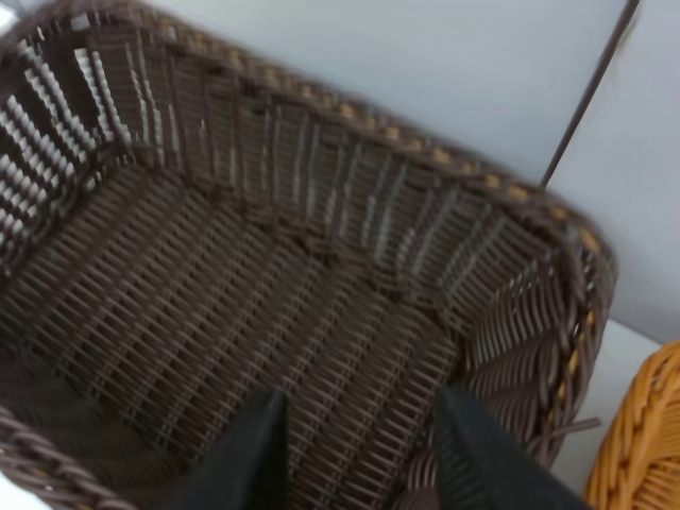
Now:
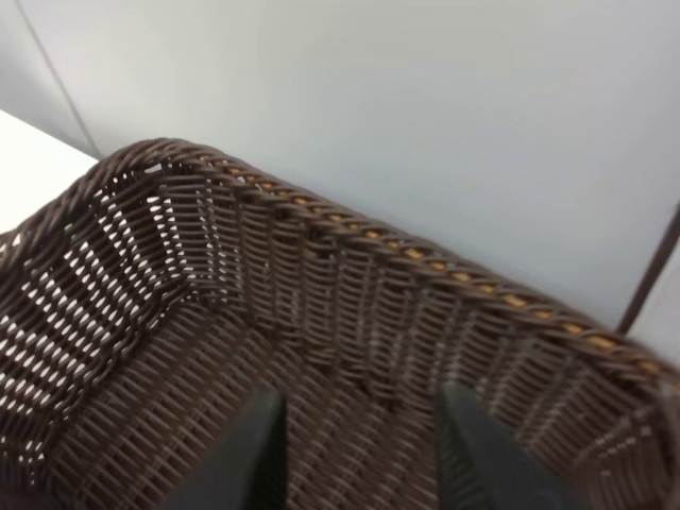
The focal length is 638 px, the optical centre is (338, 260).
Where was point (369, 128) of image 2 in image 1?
out of view
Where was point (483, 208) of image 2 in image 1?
[416, 64]
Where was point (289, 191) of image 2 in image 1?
[221, 43]
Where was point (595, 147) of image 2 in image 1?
out of view
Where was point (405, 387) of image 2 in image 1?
[340, 242]
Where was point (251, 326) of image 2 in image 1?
[190, 186]
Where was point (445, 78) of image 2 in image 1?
out of view
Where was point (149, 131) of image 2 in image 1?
out of view
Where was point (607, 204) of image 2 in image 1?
[530, 58]
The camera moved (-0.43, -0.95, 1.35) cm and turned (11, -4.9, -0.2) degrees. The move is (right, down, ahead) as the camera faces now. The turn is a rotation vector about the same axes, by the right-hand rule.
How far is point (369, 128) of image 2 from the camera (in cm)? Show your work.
Same point in image 1: out of view, so can't triangulate
Depth by eye ≈ 31.1 cm
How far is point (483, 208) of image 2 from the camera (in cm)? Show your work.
Same point in image 1: (416, 64)
Lens distortion: small
Corrected for the turn = (416, 64) rotated by (-11, 4.9, 0.2) degrees = (469, 191)
Shift in y = 191 − 208 = -17 px
Pixels from centre = 191 − 260 = -69 px
Depth = (focal length × move down − pixels from centre × move ahead) ÷ shift = (638 × (-0.95) − (-69) × 1.35) ÷ (-17) = (-606.1 − (-93.15)) ÷ (-17) = -512.95 ÷ (-17) = 30.2 cm
